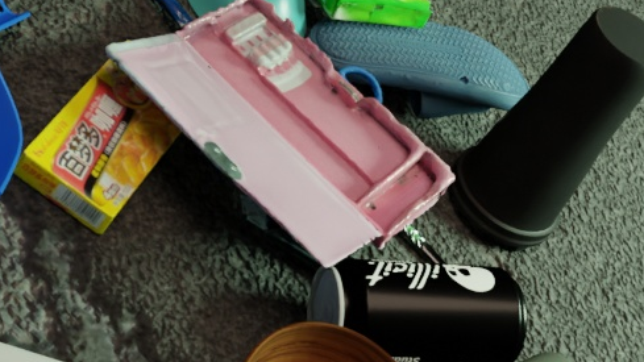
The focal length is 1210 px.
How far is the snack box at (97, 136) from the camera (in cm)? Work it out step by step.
Edges: (140, 90), (53, 202)
Physical size across the view ≈ 10.3 cm
Apparent size = sqrt((140 - 53)^2 + (202 - 90)^2) = 142 px
Depth = focal length * physical size / apparent size = 1210 * 10.3 / 142 = 87.8 cm
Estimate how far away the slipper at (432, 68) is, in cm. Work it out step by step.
Edges: (311, 28), (528, 88)
Physical size across the view ≈ 20.3 cm
Apparent size = sqrt((528 - 311)^2 + (88 - 28)^2) = 225 px
Depth = focal length * physical size / apparent size = 1210 * 20.3 / 225 = 109.2 cm
